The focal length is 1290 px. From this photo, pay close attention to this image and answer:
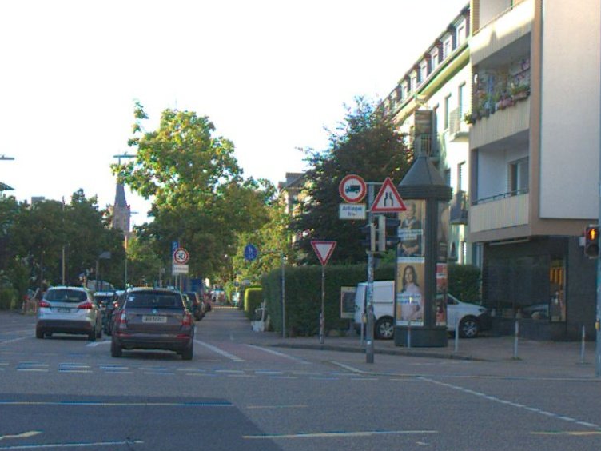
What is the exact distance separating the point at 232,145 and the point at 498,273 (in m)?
21.2

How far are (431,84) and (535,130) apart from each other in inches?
701

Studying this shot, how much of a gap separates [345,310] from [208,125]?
25.4 metres

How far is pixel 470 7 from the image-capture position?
46332mm

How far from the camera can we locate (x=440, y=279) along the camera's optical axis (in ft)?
122

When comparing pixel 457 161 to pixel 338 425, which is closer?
pixel 338 425

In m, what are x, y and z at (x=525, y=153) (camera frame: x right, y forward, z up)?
(7.46, 43.81, 2.25)

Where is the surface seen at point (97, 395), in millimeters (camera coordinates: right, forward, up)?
(-2602, 16317, -2068)

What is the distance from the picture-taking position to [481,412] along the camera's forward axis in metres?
15.2

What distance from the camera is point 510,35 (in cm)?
4176

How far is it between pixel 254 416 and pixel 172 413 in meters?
0.90

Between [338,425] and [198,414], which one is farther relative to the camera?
[198,414]

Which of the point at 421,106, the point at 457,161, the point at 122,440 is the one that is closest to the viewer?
the point at 122,440

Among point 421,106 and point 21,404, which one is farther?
point 421,106

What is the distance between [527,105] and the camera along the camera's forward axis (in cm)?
3992

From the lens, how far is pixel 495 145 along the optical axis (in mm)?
45661

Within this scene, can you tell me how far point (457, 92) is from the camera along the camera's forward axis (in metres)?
52.7

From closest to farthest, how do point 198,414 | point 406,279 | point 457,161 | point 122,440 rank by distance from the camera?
point 122,440, point 198,414, point 406,279, point 457,161

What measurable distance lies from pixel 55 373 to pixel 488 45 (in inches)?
1077

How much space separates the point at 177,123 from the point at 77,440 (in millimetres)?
56316

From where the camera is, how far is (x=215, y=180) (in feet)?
216

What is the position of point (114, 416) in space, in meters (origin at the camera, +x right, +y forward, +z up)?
(-1.95, 13.37, -1.91)

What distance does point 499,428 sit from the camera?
13.2 metres
